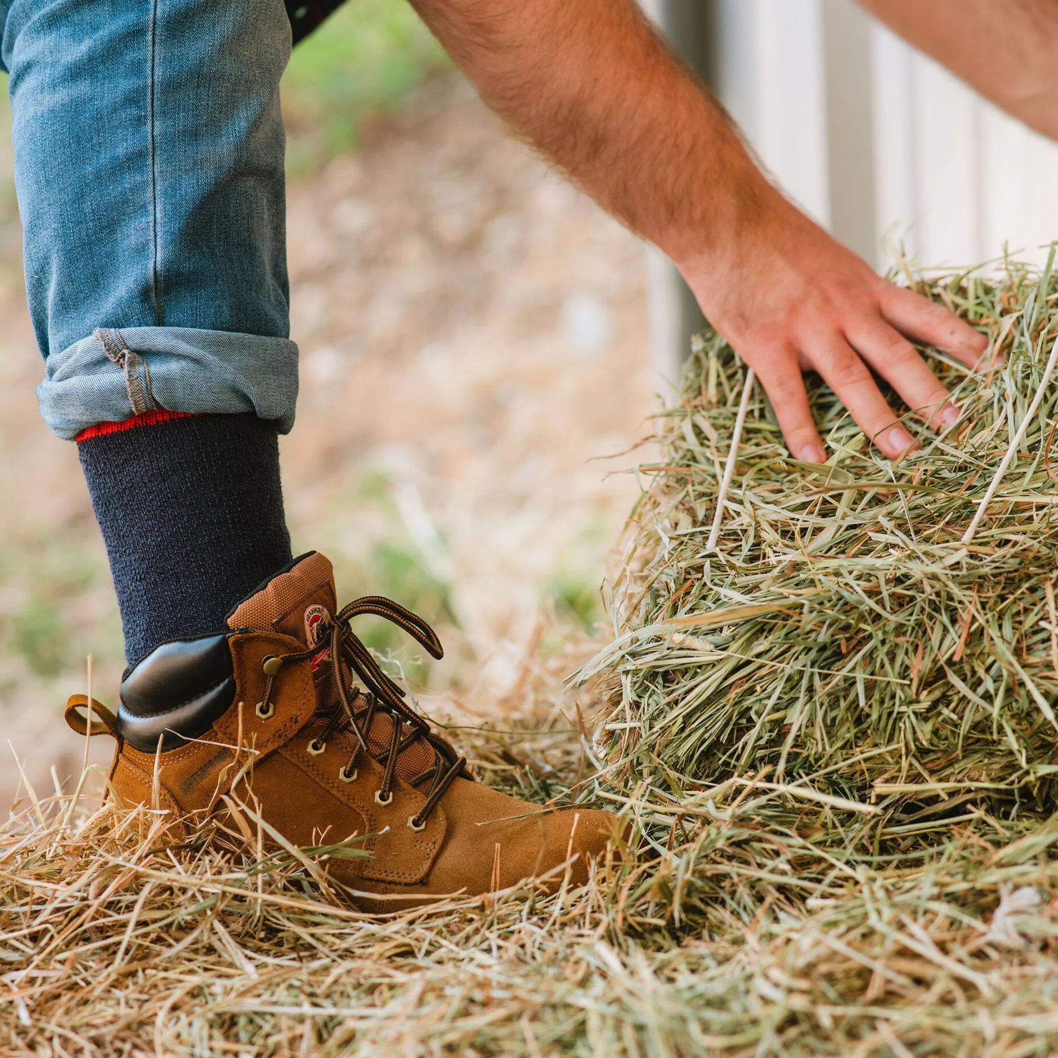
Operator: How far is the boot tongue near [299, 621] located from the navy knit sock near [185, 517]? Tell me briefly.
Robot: Estimated: 8.9cm.
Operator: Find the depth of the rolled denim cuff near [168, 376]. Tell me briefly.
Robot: Roughly 83.2cm from the viewpoint.
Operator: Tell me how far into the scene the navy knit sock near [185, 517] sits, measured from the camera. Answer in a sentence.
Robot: The depth is 86.2cm.
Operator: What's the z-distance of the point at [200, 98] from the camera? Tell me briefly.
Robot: Somewhere near 84.7cm.
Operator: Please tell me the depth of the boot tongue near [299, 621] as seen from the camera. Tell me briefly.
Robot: Roughly 86.9cm from the viewpoint.
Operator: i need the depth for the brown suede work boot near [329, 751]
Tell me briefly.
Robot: Roughly 86.7cm.
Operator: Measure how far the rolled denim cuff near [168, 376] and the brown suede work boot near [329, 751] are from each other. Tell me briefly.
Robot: 23.5cm
